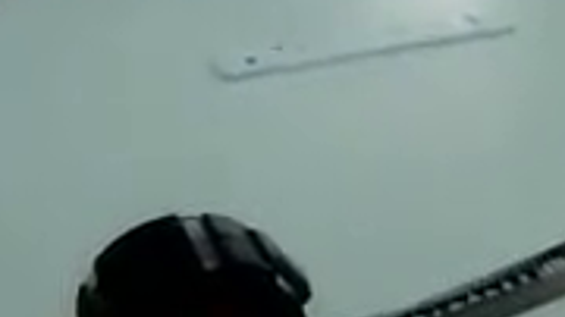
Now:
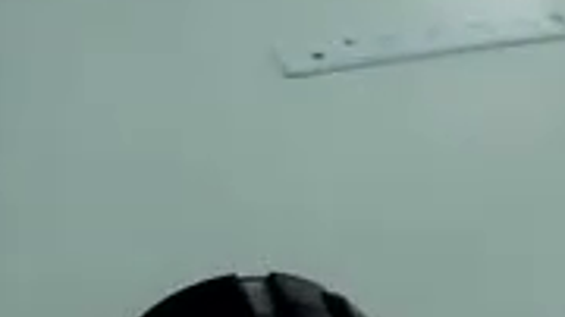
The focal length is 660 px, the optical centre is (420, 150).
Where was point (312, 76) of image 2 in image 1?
[245, 79]
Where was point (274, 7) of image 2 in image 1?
[212, 20]
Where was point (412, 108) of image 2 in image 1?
[335, 103]
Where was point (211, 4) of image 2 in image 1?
[155, 19]
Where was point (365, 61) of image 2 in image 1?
[294, 64]
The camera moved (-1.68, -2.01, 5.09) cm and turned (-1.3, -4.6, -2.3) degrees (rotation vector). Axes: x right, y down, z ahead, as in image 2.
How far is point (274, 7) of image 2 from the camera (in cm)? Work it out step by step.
Same point in image 1: (212, 20)
Lens distortion: too large to triangulate
Depth ≈ 58.3 cm
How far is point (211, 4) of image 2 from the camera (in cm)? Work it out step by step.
Same point in image 1: (155, 19)
Lens distortion: too large to triangulate
Depth ≈ 58.7 cm
